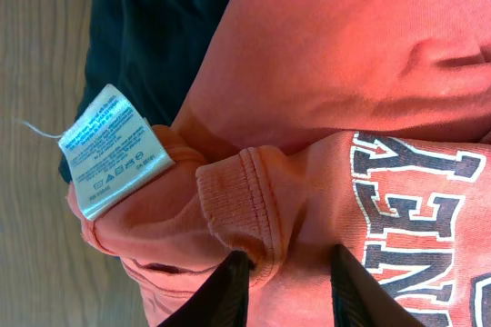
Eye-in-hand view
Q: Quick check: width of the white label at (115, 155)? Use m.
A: 0.032 meters.
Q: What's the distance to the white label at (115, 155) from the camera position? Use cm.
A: 10.2 centimeters.
